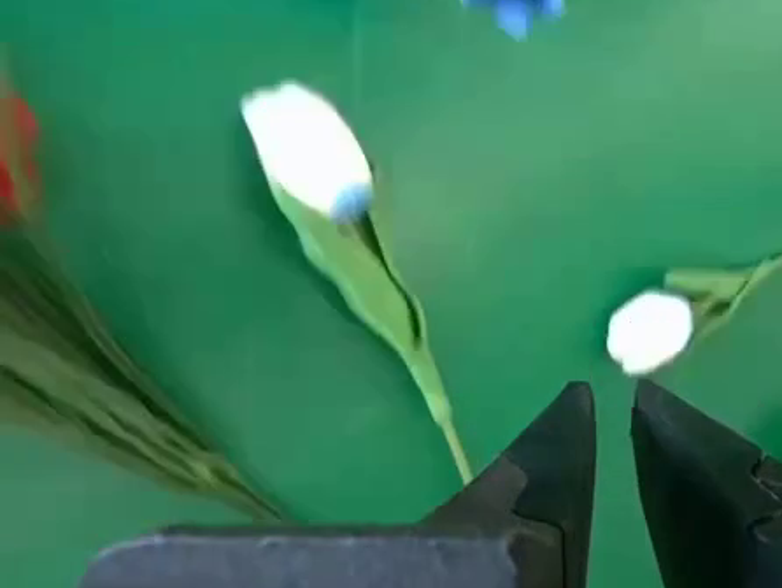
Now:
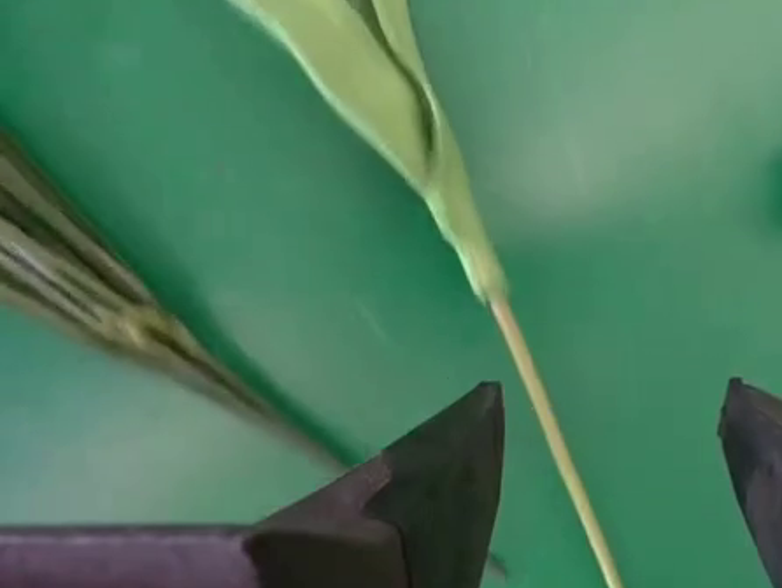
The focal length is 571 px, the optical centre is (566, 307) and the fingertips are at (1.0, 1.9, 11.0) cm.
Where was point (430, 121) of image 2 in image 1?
[417, 320]
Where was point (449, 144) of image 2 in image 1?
[426, 333]
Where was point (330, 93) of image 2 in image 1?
[362, 307]
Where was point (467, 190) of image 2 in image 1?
[432, 358]
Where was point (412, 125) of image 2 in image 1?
[408, 323]
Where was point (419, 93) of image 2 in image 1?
[411, 304]
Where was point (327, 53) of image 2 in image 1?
[368, 288]
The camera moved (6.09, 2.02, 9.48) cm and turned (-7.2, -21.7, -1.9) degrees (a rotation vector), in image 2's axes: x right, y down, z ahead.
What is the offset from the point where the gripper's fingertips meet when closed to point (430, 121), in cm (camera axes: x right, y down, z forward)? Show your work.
In image 1: (417, 320)
Lens distortion: small
Corrected for the turn = (417, 320) rotated by (7.2, 21.7, 1.9) degrees = (638, 246)
Shift in x = 638 - 430 = 208 px
Pixels from centre = 638 - 566 = 72 px
Depth = (focal length * move right - pixels from centre * move ahead) / shift = (571 * 6.09 - 72 * 9.48) / 208 = (3477.39 - 682.56) / 208 = 2794.83 / 208 = 13.4 cm
Right of the camera = (x - centre x) * depth / focal length = (430 - 566) * 13.4 / 571 = -3.2 cm
Down from the camera = (y - centre y) * depth / focal length = (121 - 307) * 13.4 / 571 = -4.4 cm
Offset = (right, down, depth) - fingertips = (-3.2, -4.4, 13.4) - (1.0, 1.9, 11.0) = (-4.2, -6.3, 2.4) cm
Between the fingers? no
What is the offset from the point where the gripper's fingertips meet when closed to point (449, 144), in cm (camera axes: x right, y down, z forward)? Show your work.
In image 1: (426, 333)
Lens distortion: small
Corrected for the turn = (426, 333) rotated by (7.2, 21.7, 1.9) degrees = (646, 259)
Shift in x = 646 - 449 = 197 px
Pixels from centre = 646 - 566 = 80 px
Depth = (focal length * move right - pixels from centre * move ahead) / shift = (571 * 6.09 - 80 * 9.48) / 197 = (3477.39 - 758.4) / 197 = 2718.99 / 197 = 13.8 cm
Right of the camera = (x - centre x) * depth / focal length = (449 - 566) * 13.8 / 571 = -2.8 cm
Down from the camera = (y - centre y) * depth / focal length = (144 - 307) * 13.8 / 571 = -3.9 cm
Offset = (right, down, depth) - fingertips = (-2.8, -3.9, 13.8) - (1.0, 1.9, 11.0) = (-3.8, -5.8, 2.8) cm
Between the fingers? no
